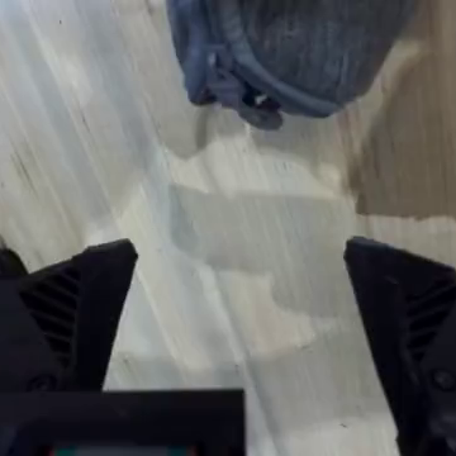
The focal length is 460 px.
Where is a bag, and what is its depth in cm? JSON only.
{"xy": [278, 56], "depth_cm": 13.5}
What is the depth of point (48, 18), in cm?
23.5
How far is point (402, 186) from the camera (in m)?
0.210
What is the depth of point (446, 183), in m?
0.202
